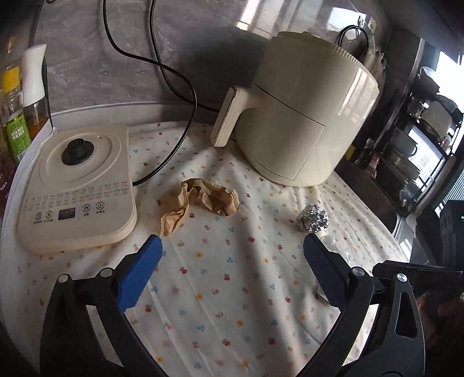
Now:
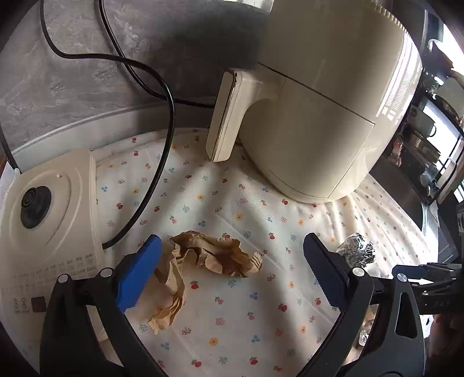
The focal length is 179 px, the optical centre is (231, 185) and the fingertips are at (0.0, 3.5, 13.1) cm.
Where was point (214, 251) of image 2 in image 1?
[208, 193]
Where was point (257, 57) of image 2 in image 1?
[253, 79]
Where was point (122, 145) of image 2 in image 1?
[149, 127]
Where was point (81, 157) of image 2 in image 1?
[120, 128]
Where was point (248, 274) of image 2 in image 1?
[229, 211]
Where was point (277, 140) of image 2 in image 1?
[259, 135]
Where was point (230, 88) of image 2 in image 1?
[231, 99]
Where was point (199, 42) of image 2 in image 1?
[214, 62]
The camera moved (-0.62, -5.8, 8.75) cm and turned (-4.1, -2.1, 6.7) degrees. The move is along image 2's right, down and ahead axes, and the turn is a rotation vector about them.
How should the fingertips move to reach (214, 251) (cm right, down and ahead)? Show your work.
In image 1: (208, 193)
Lens distortion: small
With the camera's turn undone = (208, 193) rotated by (4.1, 2.1, -6.7) degrees = (215, 182)
Disparity in y = 182 − 251 = -69 px
Pixels from centre = 182 − 185 = -3 px
Depth = (focal length × move down − pixels from centre × move ahead) ÷ disparity = (179 × (-5.8) − (-3) × 8.75) ÷ (-69) = (-1038.2 − (-26.25)) ÷ (-69) = -1011.95 ÷ (-69) = 14.7 cm
Right of the camera ≈ -1.5 cm
Down from the camera ≈ 5.7 cm
Offset = (right, down, depth) − fingertips = (-1.5, 5.7, 14.7) − (0.0, 3.5, 13.1) = (-1.5, 2.2, 1.6) cm
Would closing now pinch that exact spot? no
